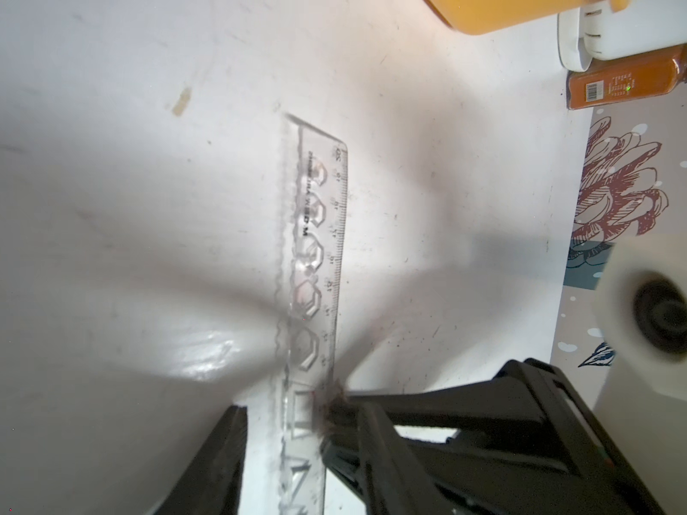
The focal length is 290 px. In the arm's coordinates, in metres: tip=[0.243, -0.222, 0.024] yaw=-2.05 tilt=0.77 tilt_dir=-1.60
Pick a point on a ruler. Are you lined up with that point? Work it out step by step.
Ruler: pixel (313, 267)
Going straight down, the gripper lands at: (277, 393)
Error right in the image ≈ 0.018 m
Error up in the image ≈ 0.042 m
Image right, in the arm's axes = (cos(yaw), sin(yaw)) = (cos(-2.05), sin(-2.05)) = (-0.461, -0.887)
Image up, in the arm's axes = (-sin(yaw), cos(yaw)) = (0.887, -0.461)
Move = error right × image right + error up × image up = 0.018 × (-0.461, -0.887) + 0.042 × (0.887, -0.461) = (0.029, -0.035) m
New position = tip + move = (0.243, -0.222) + (0.029, -0.035) = (0.272, -0.257) m
Distance to move = √(0.029² + (-0.035)²) = 0.045 m
Lined up (within 0.02 m)? 0.045 ≥ 0.02, so no
